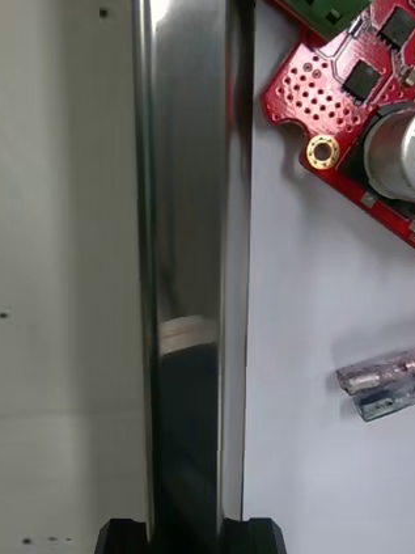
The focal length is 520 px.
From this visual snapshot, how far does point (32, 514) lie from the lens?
0.411 ft

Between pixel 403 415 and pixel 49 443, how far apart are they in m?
0.09

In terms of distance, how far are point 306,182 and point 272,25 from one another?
3.3 centimetres

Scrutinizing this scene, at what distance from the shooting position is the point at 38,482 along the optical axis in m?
0.12

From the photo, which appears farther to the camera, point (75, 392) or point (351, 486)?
point (351, 486)

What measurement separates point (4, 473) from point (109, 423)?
0.03m

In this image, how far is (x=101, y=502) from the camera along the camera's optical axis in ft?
0.42

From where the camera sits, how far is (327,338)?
12.8 cm

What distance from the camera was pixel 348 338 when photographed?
127mm

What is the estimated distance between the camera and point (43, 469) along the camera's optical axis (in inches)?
4.81

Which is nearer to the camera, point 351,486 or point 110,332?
point 110,332

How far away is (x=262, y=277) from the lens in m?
0.12

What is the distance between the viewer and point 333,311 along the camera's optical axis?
0.13 metres

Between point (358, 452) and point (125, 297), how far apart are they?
0.08 metres

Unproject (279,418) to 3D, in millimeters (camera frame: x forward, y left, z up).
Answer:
(130, -18, -35)

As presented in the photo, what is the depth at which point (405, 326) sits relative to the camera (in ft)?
0.42

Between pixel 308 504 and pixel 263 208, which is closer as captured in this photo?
pixel 263 208

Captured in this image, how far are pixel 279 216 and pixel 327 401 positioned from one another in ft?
0.17

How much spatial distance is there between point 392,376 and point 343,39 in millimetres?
81

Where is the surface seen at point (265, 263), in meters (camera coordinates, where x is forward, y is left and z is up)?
(0.118, -0.013, 0.003)

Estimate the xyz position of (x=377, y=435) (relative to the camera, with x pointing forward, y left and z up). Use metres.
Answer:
(0.140, -0.046, -0.043)
